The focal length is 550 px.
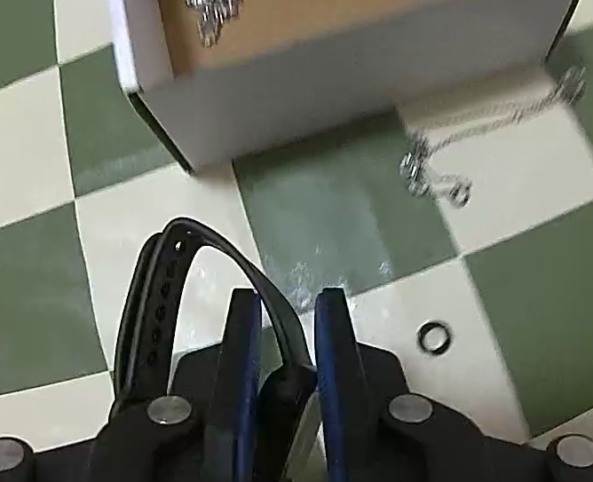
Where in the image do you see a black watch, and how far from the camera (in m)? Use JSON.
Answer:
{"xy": [183, 270], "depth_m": 0.141}

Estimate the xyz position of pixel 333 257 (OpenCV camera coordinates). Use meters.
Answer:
(0.015, 0.007, 0.216)

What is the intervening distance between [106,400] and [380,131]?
0.161 m

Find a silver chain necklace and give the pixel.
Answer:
(416, 167)

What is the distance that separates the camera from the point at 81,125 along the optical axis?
0.803 feet

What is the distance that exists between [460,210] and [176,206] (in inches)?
4.67

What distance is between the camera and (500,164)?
0.218 meters

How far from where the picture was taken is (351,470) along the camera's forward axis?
7.6 cm

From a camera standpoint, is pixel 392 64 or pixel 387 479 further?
pixel 392 64

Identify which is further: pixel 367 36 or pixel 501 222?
pixel 501 222

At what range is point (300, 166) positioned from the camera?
0.227 metres

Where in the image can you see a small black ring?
(436, 338)

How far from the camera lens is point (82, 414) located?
209 millimetres

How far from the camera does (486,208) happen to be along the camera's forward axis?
0.702 feet

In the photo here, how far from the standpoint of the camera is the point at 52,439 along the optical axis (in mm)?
207

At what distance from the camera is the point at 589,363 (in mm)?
193

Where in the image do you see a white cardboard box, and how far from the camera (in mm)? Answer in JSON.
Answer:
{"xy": [351, 83], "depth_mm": 200}

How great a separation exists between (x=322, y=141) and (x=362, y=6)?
7.4 cm

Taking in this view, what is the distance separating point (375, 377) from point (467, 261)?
0.122 meters

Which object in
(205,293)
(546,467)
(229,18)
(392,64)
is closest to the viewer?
(546,467)

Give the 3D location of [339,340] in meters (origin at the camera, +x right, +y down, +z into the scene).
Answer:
(0.008, 0.020, 0.107)
